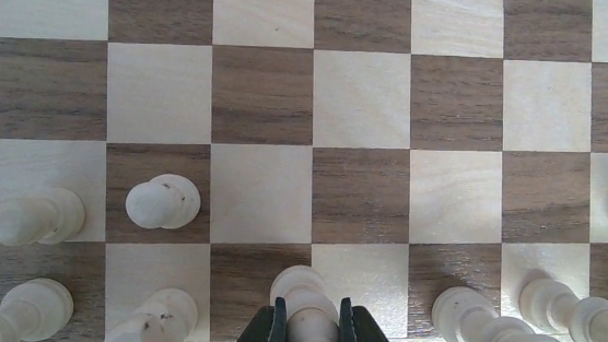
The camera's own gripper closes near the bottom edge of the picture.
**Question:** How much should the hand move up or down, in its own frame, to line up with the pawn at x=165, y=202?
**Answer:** up: 2.2cm

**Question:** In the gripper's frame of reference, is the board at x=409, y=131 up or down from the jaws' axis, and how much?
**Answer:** up: 2.7cm

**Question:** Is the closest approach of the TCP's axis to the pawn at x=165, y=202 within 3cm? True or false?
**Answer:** false

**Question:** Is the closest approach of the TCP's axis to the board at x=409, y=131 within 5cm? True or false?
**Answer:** true

